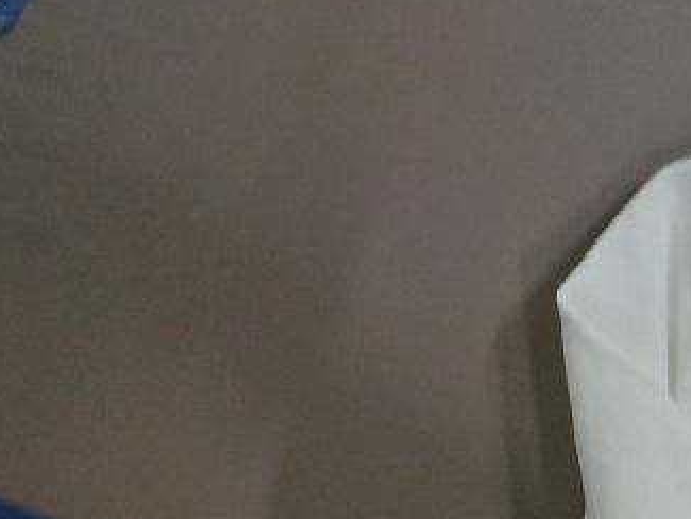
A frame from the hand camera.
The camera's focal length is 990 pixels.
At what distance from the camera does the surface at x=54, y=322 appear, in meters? 0.236 meters
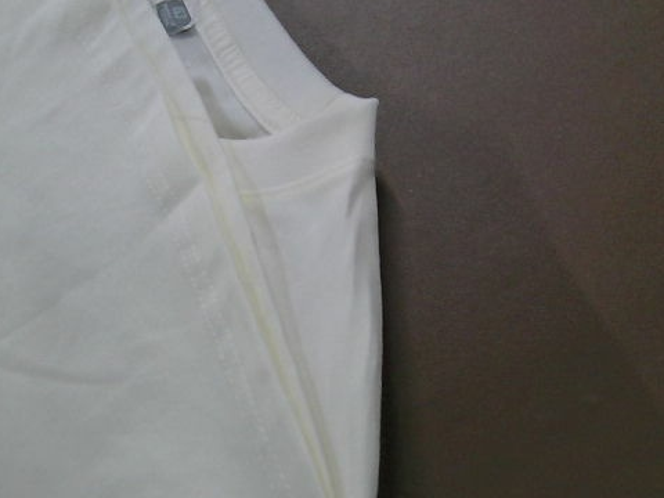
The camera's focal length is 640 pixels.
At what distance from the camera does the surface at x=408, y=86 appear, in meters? 0.239 meters
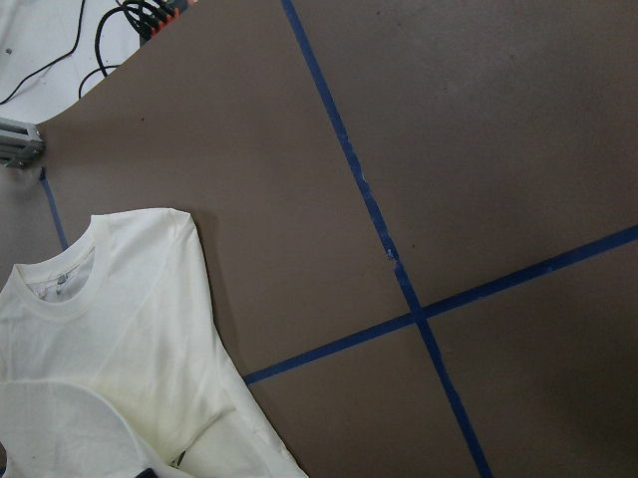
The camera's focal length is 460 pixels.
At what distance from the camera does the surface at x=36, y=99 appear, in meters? 0.789 meters
